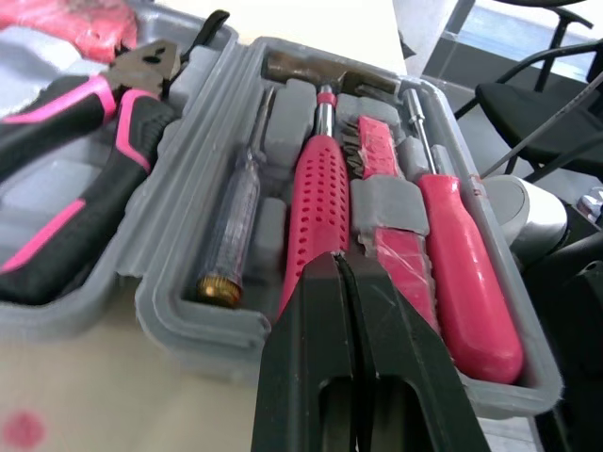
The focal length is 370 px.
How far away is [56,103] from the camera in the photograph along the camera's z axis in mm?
129

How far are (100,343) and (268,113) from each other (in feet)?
0.356

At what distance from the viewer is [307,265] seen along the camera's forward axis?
89mm

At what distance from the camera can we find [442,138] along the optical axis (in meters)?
0.189

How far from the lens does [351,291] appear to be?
0.073m

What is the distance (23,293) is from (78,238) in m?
0.018

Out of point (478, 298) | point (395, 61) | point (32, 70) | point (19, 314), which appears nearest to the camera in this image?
point (19, 314)

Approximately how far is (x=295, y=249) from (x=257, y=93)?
0.271ft

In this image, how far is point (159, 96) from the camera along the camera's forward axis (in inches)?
5.86

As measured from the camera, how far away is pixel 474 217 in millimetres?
149

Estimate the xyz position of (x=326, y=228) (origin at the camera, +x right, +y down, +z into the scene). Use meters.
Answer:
(0.007, 0.000, 0.121)

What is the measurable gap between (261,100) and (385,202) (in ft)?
0.249

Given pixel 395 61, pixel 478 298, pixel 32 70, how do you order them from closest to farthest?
pixel 478 298, pixel 32 70, pixel 395 61

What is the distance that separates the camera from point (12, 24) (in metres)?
0.157

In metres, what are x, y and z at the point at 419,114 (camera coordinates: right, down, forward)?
(0.061, -0.060, 0.199)

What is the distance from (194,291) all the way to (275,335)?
39mm

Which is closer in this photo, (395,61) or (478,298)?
(478,298)

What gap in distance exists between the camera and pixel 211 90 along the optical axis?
15.1 centimetres

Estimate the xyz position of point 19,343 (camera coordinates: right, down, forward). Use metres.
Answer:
(-0.069, 0.028, 0.088)

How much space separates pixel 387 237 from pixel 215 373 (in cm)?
6.7

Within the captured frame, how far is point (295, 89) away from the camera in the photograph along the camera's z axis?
176mm

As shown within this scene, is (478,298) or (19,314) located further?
(478,298)

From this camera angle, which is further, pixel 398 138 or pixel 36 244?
pixel 398 138
